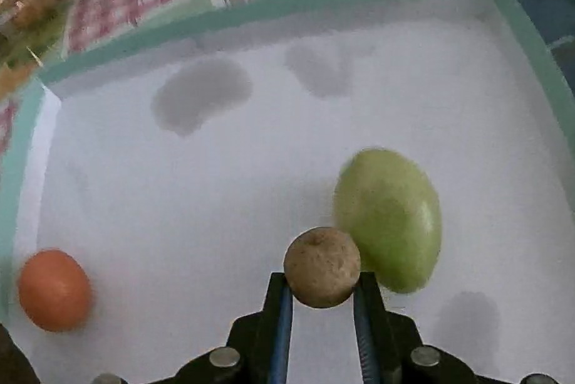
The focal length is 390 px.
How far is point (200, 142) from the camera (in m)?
0.19
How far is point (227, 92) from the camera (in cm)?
19.8
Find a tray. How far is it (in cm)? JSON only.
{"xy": [195, 194], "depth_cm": 17.7}
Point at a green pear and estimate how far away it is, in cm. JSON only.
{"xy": [393, 219], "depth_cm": 12.8}
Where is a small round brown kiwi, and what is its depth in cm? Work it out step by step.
Location: (322, 266)
Endpoints: (308, 230), (338, 304)
Apparent size = √((338 - 308)² + (304 - 230)²) = 80 px
Real size ≈ 2.4 cm
Depth = focal length × real size / apparent size = 390 × 2.4 / 80 = 11.7 cm
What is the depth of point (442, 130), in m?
0.17
